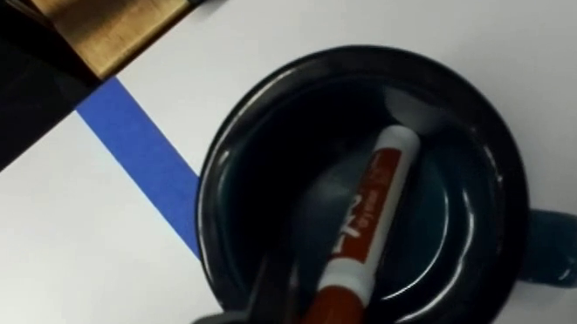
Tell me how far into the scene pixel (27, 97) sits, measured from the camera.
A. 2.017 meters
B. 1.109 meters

B

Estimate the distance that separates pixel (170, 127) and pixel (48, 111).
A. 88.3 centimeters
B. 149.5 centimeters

A

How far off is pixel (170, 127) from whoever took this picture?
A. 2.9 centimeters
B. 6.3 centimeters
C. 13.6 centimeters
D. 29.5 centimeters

D

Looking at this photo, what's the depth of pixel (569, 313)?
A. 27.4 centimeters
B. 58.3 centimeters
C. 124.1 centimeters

A

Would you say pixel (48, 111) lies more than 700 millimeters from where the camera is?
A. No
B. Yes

B

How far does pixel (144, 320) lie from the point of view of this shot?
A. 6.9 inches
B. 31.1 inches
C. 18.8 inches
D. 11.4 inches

D

